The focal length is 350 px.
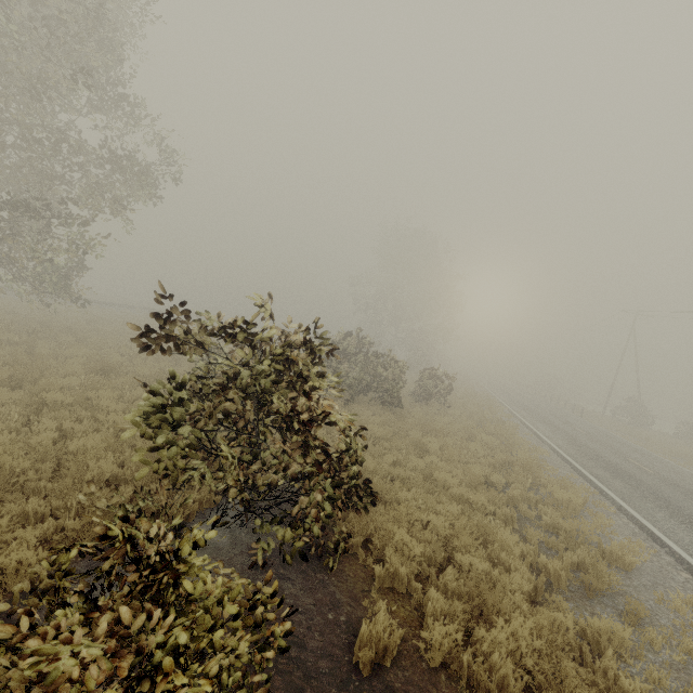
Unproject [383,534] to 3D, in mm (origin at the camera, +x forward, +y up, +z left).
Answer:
(5906, -3202, -637)

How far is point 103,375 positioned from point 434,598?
40.2 feet

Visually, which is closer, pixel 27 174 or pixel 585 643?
pixel 585 643

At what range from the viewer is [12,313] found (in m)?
18.8

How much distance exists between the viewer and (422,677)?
157 inches

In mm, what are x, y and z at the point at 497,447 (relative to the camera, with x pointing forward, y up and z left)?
(13609, -3976, -5933)

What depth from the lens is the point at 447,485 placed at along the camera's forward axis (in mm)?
8695

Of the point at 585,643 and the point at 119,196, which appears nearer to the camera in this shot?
the point at 585,643

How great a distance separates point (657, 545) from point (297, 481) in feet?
30.6

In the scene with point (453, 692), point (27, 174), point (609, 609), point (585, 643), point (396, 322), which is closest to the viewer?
point (453, 692)

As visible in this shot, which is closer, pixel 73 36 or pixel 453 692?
pixel 453 692

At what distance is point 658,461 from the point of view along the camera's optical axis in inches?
710

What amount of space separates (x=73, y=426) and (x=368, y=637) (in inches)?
283

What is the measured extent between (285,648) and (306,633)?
2.72 meters

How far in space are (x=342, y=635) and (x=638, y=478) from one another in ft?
48.4

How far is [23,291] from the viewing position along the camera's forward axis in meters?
16.2

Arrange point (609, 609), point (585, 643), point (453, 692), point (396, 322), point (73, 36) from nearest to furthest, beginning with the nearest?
point (453, 692) → point (585, 643) → point (609, 609) → point (73, 36) → point (396, 322)

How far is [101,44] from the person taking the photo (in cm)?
1199

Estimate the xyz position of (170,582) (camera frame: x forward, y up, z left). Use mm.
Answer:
(2102, -1428, 1067)
